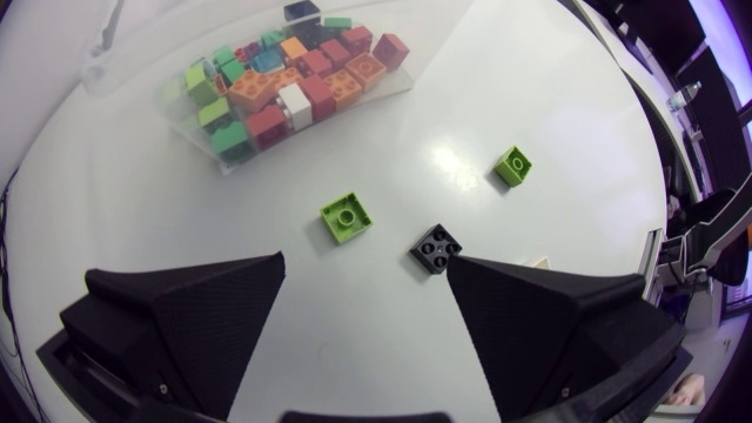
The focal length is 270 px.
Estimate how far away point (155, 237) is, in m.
0.20
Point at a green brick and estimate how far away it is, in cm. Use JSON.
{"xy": [346, 217], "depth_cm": 22.1}
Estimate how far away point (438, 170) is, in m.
0.26
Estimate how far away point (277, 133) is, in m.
0.23
